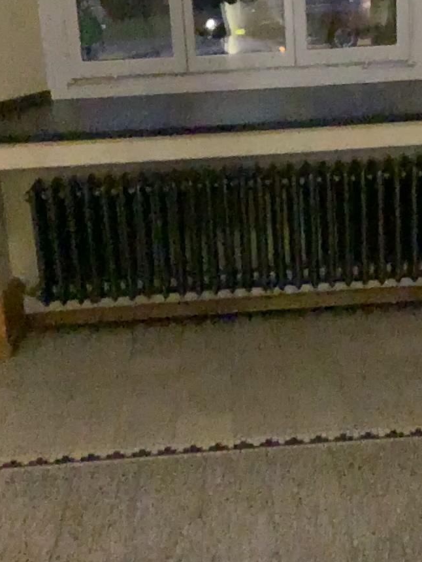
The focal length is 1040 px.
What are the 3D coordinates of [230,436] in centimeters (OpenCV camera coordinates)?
(7, 51, 344)

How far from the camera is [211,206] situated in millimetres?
4307

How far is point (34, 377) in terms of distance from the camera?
4084 millimetres

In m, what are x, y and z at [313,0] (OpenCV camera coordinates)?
(0.49, -1.33, 4.90)

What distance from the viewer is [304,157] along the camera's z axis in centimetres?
421

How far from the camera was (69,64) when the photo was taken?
4952 millimetres

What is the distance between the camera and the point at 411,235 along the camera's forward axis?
4314mm

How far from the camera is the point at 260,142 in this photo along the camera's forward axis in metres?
4.17

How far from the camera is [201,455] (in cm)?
333

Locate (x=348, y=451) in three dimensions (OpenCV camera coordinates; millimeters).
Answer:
(433, 537, 3284)

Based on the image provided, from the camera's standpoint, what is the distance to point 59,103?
195 inches

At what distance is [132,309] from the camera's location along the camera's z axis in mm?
4477
